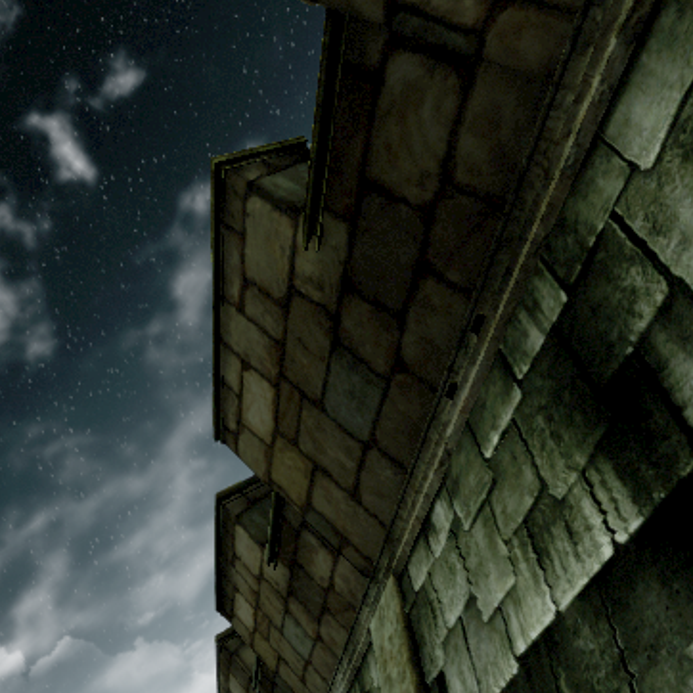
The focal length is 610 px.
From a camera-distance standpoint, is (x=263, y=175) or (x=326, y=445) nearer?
(x=263, y=175)

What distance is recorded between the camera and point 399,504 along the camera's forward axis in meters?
3.83

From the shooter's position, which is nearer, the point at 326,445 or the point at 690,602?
the point at 690,602

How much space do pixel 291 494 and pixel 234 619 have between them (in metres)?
3.56

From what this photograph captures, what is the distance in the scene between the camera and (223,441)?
5358mm

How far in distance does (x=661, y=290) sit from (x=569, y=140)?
0.60 metres

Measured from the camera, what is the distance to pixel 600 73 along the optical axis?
1.90 m

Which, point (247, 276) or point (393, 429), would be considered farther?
point (247, 276)

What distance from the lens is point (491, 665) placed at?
8.79 feet

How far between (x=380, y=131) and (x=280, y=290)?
4.21ft

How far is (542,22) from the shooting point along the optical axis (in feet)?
6.98

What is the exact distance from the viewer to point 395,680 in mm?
3767

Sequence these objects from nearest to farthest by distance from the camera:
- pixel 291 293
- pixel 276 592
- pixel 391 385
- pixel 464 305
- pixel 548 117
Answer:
pixel 548 117 → pixel 464 305 → pixel 391 385 → pixel 291 293 → pixel 276 592

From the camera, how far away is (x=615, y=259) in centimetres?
190

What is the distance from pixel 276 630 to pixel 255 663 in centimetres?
151

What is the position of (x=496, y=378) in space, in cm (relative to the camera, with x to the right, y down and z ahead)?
(57, 13, 256)

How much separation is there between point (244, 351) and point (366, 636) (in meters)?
2.28

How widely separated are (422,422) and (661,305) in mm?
1808

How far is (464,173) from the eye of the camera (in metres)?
2.57

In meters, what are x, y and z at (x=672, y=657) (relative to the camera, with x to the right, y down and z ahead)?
(0.78, 0.77, 1.64)

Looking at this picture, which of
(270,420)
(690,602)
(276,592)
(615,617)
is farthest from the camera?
(276,592)

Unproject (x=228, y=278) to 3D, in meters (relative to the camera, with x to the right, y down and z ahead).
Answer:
(-0.83, -0.46, 4.09)

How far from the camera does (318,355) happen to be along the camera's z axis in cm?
378
